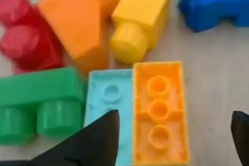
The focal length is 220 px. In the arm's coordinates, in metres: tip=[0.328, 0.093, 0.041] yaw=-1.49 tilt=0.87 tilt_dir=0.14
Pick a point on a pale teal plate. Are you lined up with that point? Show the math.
Pale teal plate: at (110, 93)
Spot straight below the gripper: (178, 132)
Offset right in the image ≈ -0.044 m
Offset up in the image ≈ 0.029 m
Image right, in the arm's axes = (cos(yaw), sin(yaw)) = (cos(-1.49), sin(-1.49)) = (0.081, -0.997)
Image up, in the arm's axes = (-sin(yaw), cos(yaw)) = (0.997, 0.081)
Move = offset right · image right + offset up · image up = -0.044 · (0.081, -0.997) + 0.029 · (0.997, 0.081) = (0.025, 0.046) m
Target = tip + move = (0.328, 0.093) + (0.025, 0.046) = (0.353, 0.139) m
Distance to move = √(0.025² + 0.046²) = 0.052 m
Lined up (within 0.02 m)? 0.052 ≥ 0.02, so no
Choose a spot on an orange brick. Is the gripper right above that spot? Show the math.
Orange brick: at (159, 111)
Spot straight below the gripper: (178, 132)
Offset right in the image ≈ -0.011 m
Offset up in the image ≈ 0.013 m
Image right, in the arm's axes = (cos(yaw), sin(yaw)) = (cos(-1.49), sin(-1.49)) = (0.081, -0.997)
Image up, in the arm's axes = (-sin(yaw), cos(yaw)) = (0.997, 0.081)
Move = offset right · image right + offset up · image up = -0.011 · (0.081, -0.997) + 0.013 · (0.997, 0.081) = (0.012, 0.012) m
Target = tip + move = (0.328, 0.093) + (0.012, 0.012) = (0.340, 0.105) m
Distance to move = √(0.012² + 0.012²) = 0.017 m
Lined up (within 0.02 m)? 0.017 < 0.02, so yes
